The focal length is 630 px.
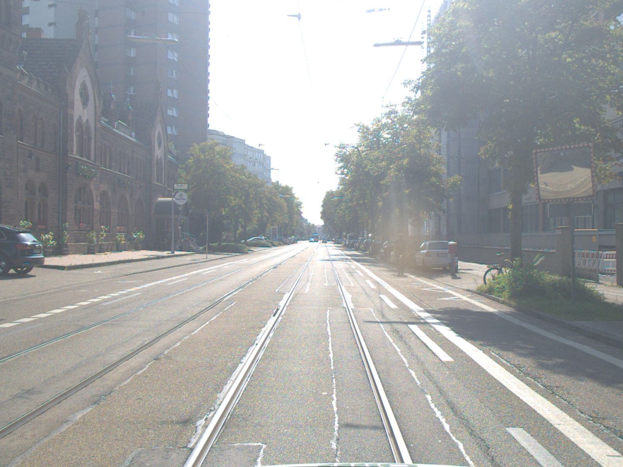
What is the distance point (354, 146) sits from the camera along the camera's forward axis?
58.4 meters

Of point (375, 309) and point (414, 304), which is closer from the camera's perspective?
point (375, 309)

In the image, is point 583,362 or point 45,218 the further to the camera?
point 45,218

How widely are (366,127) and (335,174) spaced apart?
14906 millimetres

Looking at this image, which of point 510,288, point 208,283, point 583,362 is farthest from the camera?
point 208,283

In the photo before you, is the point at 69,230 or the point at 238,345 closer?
the point at 238,345

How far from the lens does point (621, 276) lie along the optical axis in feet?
64.7

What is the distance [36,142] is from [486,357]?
2975cm

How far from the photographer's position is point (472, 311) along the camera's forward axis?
43.6ft

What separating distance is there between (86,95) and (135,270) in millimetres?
14864

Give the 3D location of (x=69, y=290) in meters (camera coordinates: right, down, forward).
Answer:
(-6.86, 1.55, 18.11)

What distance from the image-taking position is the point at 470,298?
16429 mm

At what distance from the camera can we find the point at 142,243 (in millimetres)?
50618

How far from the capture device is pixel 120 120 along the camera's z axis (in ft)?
163

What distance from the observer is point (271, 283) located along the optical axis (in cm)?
2066

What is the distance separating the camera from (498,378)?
22.9 ft

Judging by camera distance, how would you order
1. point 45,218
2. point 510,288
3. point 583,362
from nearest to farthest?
point 583,362 → point 510,288 → point 45,218

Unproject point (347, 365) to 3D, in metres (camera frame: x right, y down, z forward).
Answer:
(0.43, 1.51, 7.57)

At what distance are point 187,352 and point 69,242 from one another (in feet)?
96.7

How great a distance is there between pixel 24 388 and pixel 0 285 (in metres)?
14.1

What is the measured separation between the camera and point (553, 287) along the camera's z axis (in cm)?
1516

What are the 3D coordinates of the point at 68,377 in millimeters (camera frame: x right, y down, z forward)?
(-2617, 1476, 6886)

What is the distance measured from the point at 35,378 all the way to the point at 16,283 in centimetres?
1466
